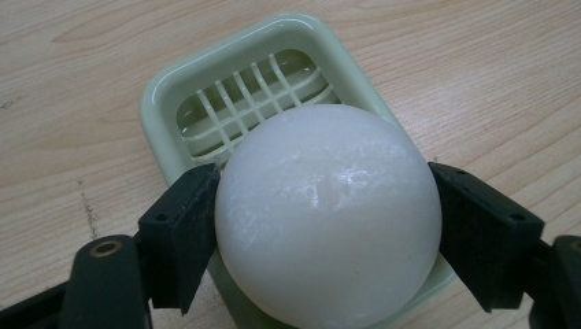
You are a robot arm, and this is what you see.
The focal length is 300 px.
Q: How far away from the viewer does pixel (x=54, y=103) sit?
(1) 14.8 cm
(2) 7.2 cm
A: 1
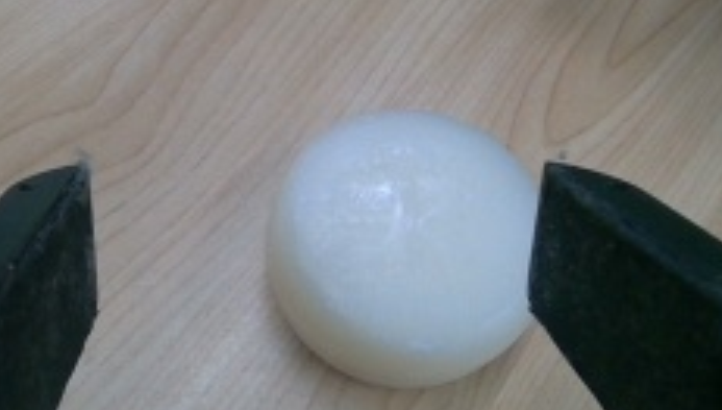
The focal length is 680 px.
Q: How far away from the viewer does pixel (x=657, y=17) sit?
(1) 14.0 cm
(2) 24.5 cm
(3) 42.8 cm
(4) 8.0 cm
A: 2
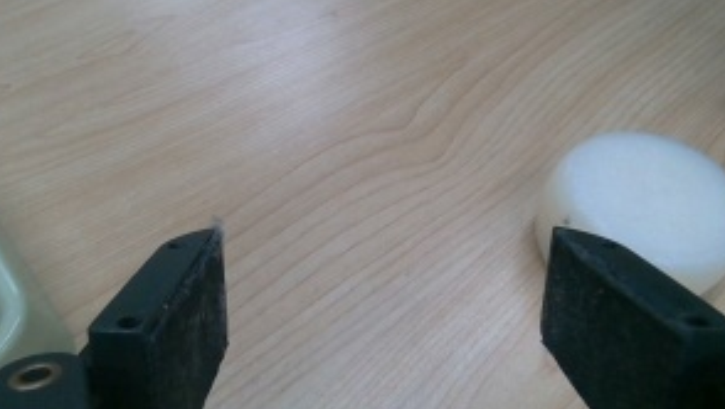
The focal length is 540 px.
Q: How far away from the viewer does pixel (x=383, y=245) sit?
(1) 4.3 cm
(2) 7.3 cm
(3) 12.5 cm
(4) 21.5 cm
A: 4
